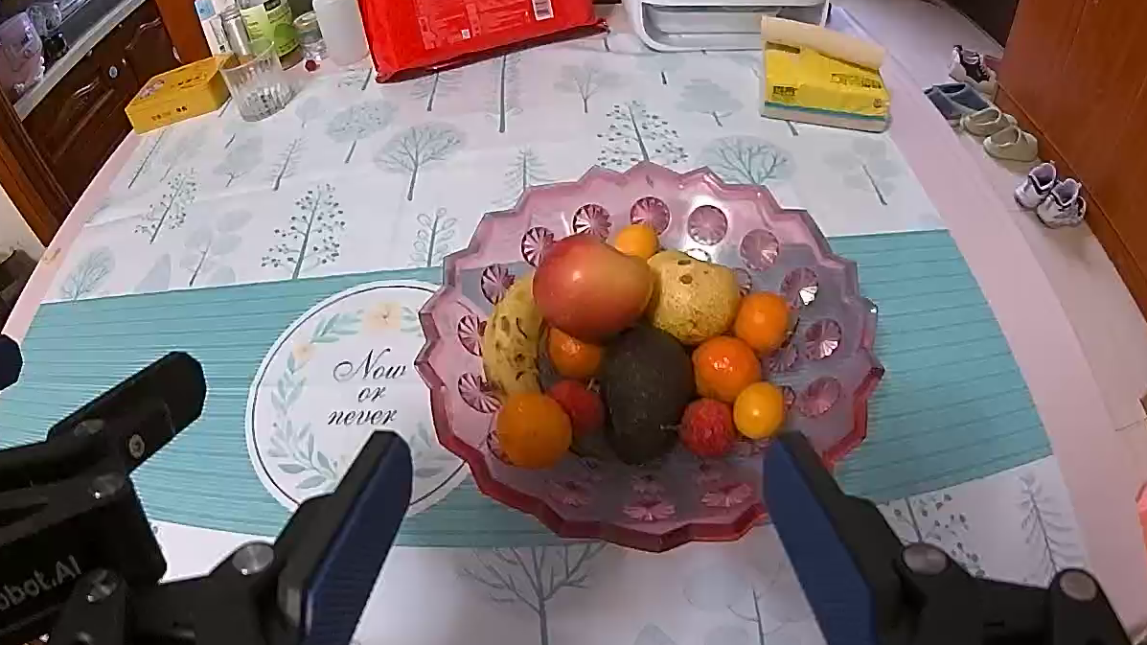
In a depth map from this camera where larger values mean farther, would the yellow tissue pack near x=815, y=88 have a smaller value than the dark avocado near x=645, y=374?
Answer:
no
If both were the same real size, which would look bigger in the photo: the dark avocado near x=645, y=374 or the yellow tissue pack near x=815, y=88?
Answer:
the dark avocado
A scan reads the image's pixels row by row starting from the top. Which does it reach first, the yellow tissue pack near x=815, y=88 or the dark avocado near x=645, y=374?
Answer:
the yellow tissue pack
